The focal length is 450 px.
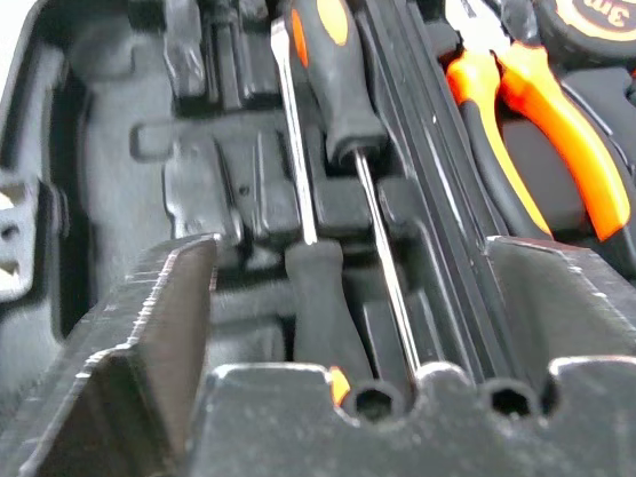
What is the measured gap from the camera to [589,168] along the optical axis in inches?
6.31

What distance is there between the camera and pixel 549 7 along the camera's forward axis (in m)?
0.193

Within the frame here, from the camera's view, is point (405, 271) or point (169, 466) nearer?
point (169, 466)

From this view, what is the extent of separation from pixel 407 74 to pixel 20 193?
14.2 centimetres

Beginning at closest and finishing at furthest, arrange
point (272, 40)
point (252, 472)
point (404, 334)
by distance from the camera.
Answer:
point (252, 472), point (404, 334), point (272, 40)

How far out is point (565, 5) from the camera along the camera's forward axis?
195 mm

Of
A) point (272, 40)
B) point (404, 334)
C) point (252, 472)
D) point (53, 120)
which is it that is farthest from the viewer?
point (272, 40)

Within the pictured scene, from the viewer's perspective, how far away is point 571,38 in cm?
18.6

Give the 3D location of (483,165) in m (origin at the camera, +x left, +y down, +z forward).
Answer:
(-0.058, -0.026, 0.158)

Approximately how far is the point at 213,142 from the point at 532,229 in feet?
0.367

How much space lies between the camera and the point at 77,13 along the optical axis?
191 mm

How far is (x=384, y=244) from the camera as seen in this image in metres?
0.151

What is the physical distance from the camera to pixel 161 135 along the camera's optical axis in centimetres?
18.3

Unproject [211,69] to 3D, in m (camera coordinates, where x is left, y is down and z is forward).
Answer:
(0.044, -0.070, 0.187)

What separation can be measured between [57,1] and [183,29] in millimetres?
52

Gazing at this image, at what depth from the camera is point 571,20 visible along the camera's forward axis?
0.625 ft

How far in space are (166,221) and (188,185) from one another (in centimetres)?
2.1

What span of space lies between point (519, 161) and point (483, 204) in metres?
0.032

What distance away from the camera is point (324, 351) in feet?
0.430

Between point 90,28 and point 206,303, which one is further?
point 90,28

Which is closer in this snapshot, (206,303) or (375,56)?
(206,303)

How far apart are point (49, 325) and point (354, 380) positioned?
0.089m

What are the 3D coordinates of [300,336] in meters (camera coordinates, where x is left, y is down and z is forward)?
(0.005, 0.029, 0.136)
